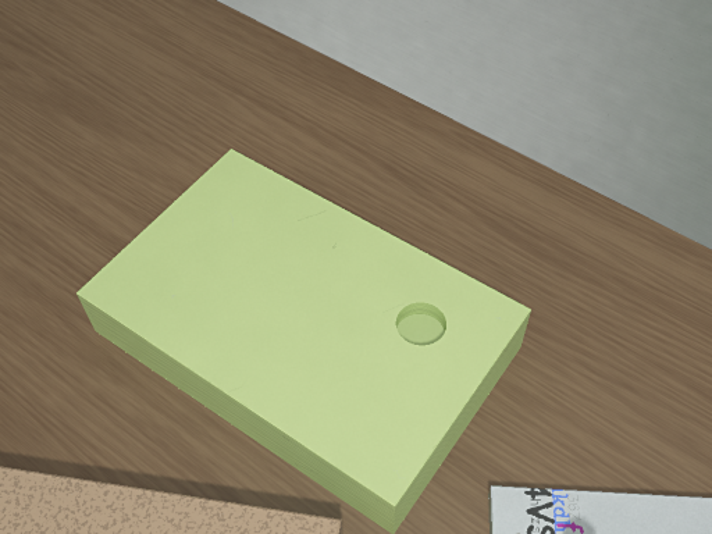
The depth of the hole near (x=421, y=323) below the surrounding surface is 0.3 inches.
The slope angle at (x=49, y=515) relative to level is 0°.
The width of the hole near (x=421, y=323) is 0.7 inches.
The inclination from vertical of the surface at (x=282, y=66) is 90°.
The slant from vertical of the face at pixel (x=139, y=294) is 90°.
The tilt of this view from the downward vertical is 36°.
